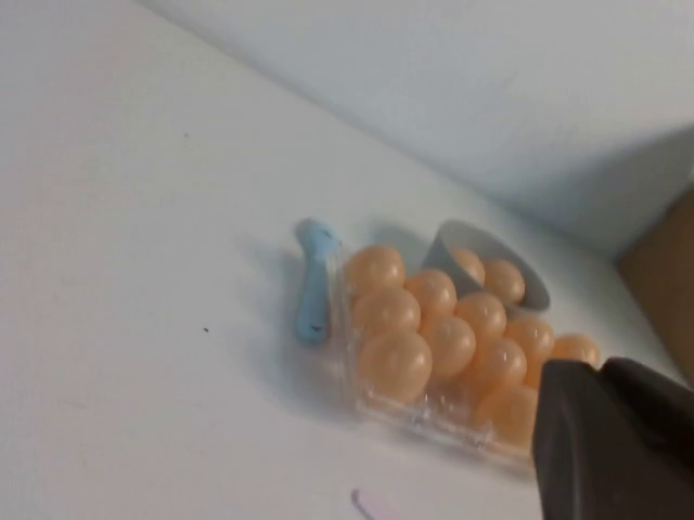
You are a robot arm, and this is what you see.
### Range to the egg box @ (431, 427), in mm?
420mm

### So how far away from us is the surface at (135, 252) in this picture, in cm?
41.5cm

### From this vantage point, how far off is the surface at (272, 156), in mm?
626mm

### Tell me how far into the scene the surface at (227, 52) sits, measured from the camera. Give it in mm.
761mm

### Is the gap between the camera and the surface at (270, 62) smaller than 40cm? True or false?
False

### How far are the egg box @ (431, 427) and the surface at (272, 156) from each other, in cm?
31.8cm

